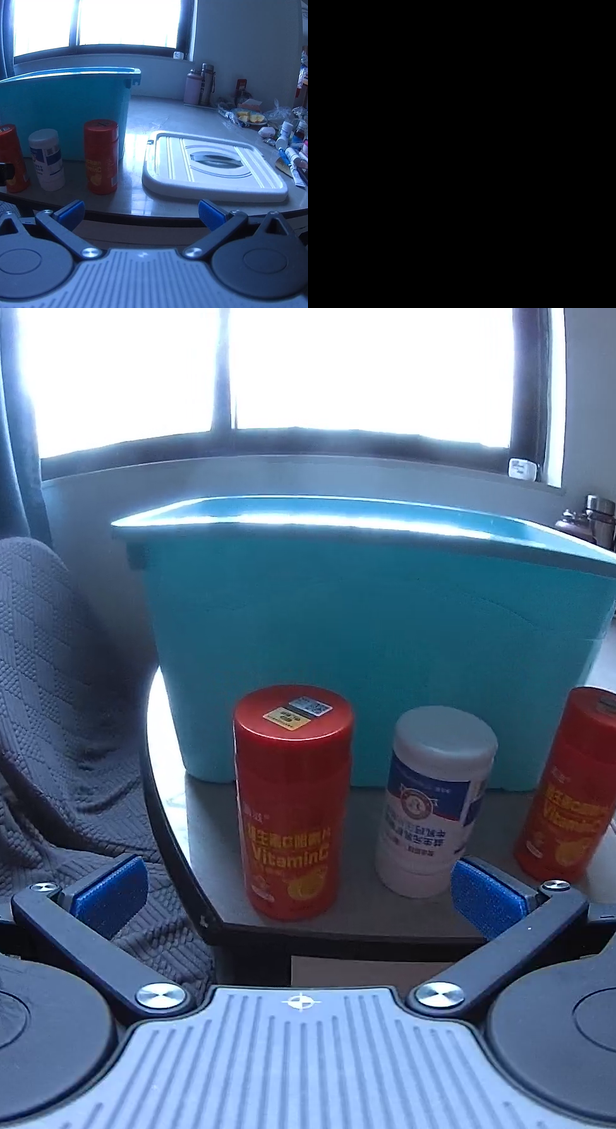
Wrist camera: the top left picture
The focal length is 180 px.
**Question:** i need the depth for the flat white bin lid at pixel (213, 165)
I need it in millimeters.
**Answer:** 362 mm

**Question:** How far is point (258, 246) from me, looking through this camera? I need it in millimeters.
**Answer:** 53 mm

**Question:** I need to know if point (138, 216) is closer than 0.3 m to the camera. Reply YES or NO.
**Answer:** YES

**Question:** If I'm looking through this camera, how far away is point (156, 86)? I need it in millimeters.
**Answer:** 971 mm

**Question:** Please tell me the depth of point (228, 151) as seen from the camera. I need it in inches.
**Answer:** 17.2 in

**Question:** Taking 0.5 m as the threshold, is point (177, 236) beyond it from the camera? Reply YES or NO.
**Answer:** NO

